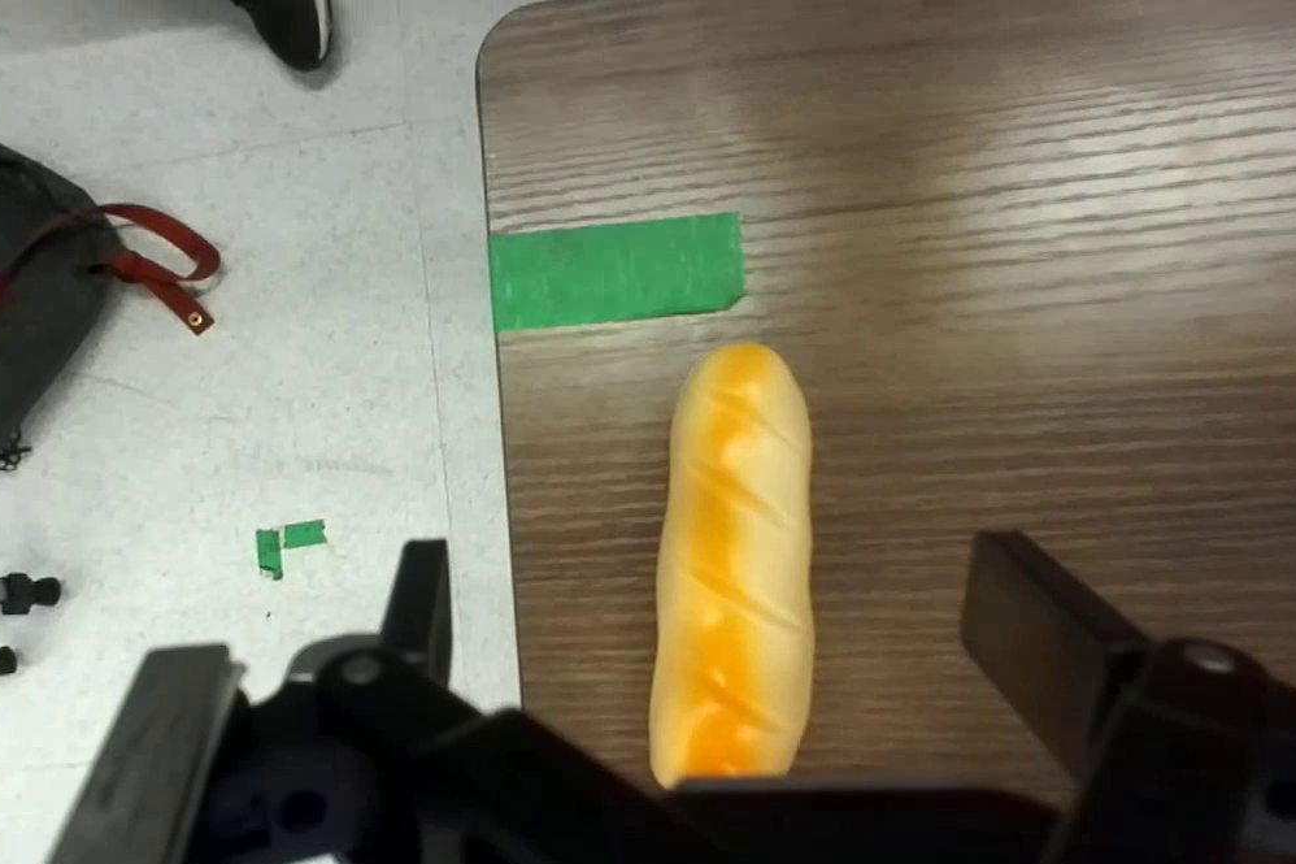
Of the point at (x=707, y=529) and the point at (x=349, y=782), the point at (x=707, y=529) is lower.
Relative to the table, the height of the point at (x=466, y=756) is 0.14 metres.
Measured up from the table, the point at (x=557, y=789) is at 0.15 metres.
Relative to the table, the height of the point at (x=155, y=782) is 0.15 metres.
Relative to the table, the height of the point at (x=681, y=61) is 0.00 metres.
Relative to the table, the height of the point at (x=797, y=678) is 0.03 metres.
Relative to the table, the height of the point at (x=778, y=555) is 0.03 metres.
